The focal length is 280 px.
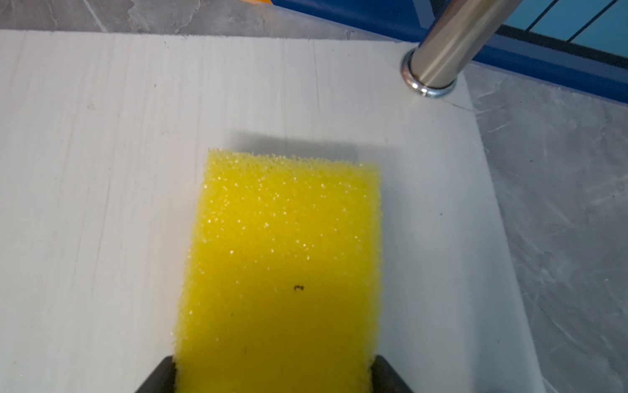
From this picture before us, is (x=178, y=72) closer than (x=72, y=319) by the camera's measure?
No

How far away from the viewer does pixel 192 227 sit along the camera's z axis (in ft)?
0.375

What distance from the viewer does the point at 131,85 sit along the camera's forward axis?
0.430 ft

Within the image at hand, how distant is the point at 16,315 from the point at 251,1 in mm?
270

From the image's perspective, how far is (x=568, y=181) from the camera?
24.4cm

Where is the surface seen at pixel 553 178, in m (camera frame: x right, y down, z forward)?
(0.180, -0.011, 0.242)

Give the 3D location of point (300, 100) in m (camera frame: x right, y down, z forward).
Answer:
(-0.008, -0.045, 0.146)

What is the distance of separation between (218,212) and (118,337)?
6.0cm

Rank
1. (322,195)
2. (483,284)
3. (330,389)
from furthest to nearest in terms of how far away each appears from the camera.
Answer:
1. (483,284)
2. (322,195)
3. (330,389)

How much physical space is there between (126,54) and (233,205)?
10.6 cm

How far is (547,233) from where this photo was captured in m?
0.225

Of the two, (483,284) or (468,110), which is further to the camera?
(468,110)

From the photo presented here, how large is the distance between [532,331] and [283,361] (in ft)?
0.632

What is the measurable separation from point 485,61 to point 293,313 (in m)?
0.284

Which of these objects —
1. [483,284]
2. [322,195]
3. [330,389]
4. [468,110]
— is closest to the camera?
[330,389]

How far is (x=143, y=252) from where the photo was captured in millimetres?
107

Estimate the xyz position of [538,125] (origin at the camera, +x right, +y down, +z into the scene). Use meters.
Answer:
(0.179, -0.053, 0.258)

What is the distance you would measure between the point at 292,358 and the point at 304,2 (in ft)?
0.931

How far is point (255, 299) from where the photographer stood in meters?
0.086

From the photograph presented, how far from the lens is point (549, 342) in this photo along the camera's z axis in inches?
7.82

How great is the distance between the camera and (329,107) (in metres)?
0.148

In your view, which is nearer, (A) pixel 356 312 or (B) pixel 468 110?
(A) pixel 356 312

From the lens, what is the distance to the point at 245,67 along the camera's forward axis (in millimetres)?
146
